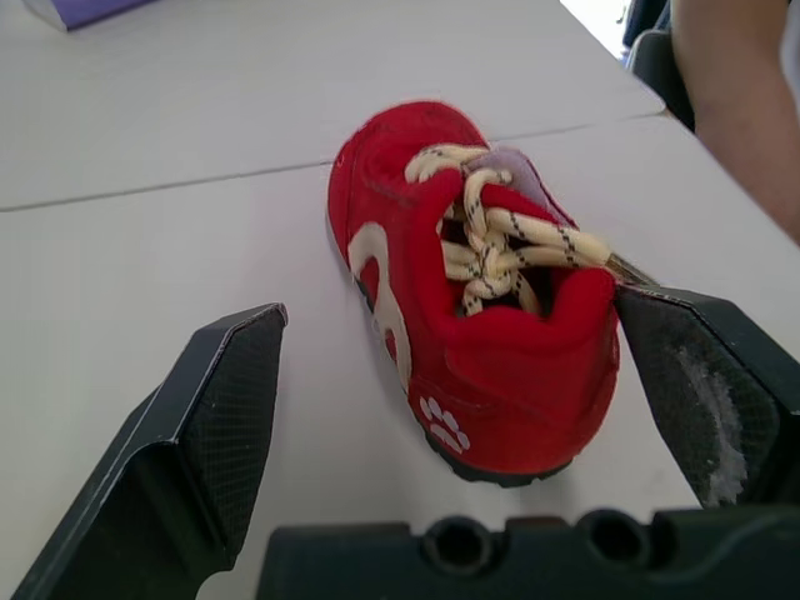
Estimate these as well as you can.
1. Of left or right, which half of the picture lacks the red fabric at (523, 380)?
Left
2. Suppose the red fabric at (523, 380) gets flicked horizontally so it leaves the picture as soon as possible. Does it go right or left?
Right
